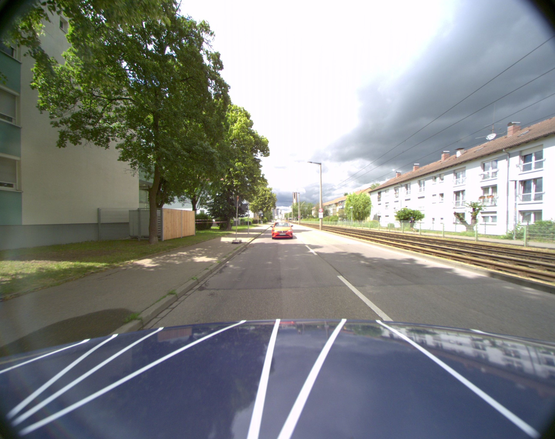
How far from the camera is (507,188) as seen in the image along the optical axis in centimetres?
1887

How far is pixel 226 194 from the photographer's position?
2409 centimetres

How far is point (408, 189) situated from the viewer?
1411 inches

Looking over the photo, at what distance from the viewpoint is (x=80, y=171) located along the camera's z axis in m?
10.3

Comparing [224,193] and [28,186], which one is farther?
[224,193]

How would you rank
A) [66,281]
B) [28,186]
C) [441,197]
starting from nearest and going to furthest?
1. [66,281]
2. [28,186]
3. [441,197]

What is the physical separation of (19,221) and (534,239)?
26584 millimetres

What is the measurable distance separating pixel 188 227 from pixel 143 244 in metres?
3.86

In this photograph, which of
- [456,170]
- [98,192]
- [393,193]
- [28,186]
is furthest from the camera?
[393,193]

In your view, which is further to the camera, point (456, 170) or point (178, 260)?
point (456, 170)

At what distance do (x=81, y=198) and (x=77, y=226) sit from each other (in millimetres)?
1474

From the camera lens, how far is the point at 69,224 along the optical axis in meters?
9.81

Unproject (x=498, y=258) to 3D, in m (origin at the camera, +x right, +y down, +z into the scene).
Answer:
(9.60, 1.62, 8.51)

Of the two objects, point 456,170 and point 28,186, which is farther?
point 456,170

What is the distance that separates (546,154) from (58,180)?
33603mm

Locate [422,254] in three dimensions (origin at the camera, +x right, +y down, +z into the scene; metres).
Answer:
(6.99, 1.58, 9.47)

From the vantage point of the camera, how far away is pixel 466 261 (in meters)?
8.06

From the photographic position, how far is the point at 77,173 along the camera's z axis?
10214 millimetres

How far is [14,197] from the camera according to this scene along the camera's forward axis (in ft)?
25.6

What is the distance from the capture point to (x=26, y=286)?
14.6ft

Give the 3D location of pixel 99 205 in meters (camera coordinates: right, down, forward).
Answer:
(-10.49, -0.96, 11.39)

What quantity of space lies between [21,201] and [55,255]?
9.57 feet

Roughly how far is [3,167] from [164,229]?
6.11 meters
